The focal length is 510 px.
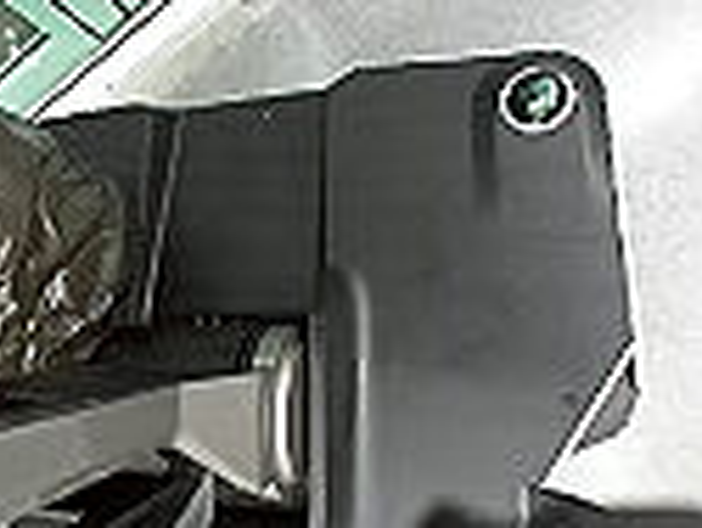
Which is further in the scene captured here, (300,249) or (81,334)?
(300,249)

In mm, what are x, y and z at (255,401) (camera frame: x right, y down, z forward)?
(-58, 84, 304)

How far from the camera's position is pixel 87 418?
18.8 cm

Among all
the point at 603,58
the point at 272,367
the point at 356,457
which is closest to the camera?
the point at 272,367

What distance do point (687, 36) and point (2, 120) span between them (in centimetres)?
75.4

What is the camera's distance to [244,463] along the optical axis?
0.29 meters

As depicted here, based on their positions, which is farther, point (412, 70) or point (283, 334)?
point (412, 70)

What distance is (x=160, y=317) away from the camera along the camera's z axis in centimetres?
46.9

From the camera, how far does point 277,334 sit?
34.6 cm

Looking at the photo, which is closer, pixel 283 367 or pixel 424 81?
pixel 283 367

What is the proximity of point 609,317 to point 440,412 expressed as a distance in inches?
5.56

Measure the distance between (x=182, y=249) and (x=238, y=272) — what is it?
0.224 feet

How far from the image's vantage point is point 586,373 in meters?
0.39

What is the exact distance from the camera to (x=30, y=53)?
72.2 cm

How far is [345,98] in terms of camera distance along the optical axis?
17.44 inches

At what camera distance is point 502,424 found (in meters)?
0.39

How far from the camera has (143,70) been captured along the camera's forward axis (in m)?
0.77

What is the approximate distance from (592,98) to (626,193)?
0.30m

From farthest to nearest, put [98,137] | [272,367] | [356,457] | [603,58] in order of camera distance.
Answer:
[603,58]
[98,137]
[356,457]
[272,367]

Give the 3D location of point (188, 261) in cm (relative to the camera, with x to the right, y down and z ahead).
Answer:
(-15.4, -0.3, 46.8)

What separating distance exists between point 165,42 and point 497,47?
1.601 feet

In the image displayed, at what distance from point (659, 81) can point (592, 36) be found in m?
0.10

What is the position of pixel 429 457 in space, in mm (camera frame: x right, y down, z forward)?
(59, 147, 392)
